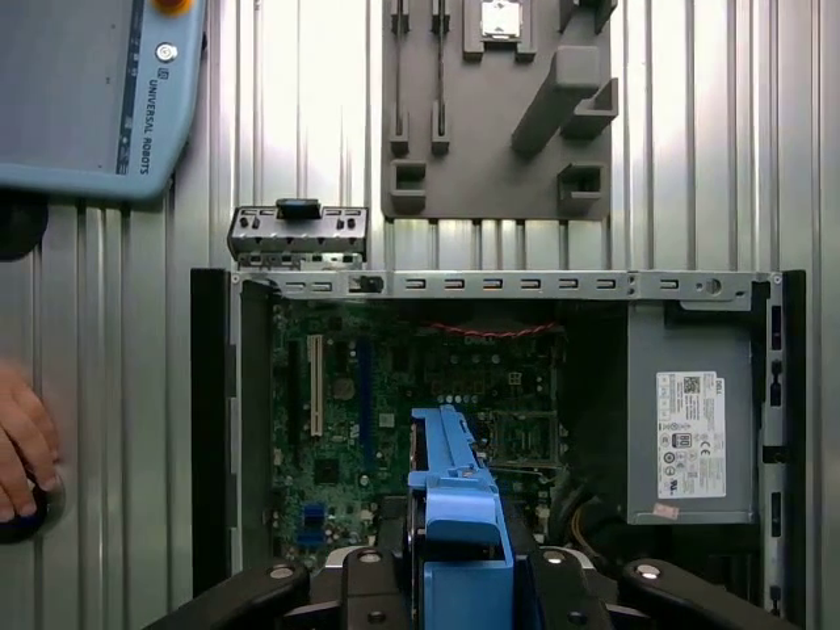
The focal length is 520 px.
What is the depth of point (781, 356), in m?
0.31
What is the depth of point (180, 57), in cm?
43.0
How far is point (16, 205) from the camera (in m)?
0.45
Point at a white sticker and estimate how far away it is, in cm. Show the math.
Pixel: (689, 397)
Endpoints: (691, 373), (691, 498)
Apparent span = 498 - 373 = 125 px
Real span ~ 7.7 cm
Depth = focal length * real span / apparent span = 520 * 7.7 / 125 = 32.0 cm
